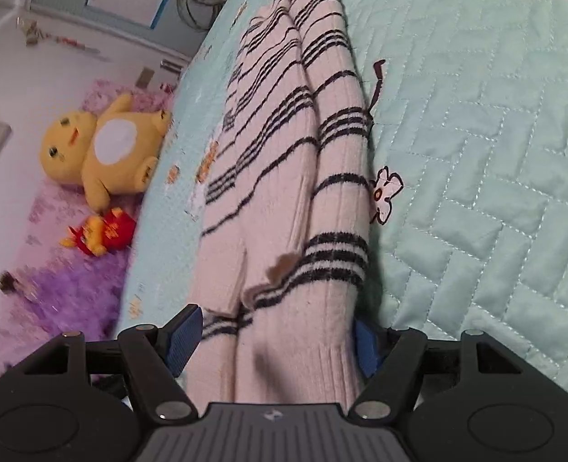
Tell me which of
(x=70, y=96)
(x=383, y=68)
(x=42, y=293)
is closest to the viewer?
(x=383, y=68)

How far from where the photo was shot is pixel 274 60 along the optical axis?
284 millimetres

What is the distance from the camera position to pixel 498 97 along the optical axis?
0.115 meters

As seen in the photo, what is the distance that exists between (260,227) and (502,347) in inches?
6.09

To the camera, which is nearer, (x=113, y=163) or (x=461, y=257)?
(x=461, y=257)

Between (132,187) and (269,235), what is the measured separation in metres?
1.303

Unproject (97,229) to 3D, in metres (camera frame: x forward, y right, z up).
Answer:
(1.198, -0.733, 0.006)

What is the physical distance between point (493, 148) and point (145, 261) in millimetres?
831

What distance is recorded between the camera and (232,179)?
0.971 feet

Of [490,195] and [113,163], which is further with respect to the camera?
[113,163]

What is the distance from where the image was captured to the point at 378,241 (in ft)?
0.522

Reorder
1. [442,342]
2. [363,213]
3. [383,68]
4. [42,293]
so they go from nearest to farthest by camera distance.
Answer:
[442,342], [363,213], [383,68], [42,293]

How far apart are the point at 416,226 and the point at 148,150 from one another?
4.488 ft

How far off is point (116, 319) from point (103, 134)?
2.627ft

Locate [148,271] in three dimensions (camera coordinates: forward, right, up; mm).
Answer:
(738, -312, -94)

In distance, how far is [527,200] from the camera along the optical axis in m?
0.097

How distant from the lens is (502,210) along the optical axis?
0.106 metres

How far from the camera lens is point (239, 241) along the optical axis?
0.250 metres

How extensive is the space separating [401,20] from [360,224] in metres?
0.146

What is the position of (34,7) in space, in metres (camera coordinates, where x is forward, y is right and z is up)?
(1.688, -1.969, 1.788)

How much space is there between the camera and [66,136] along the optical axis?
121.2 centimetres

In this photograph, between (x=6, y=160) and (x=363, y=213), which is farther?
(x=6, y=160)

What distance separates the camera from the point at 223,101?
0.572 meters
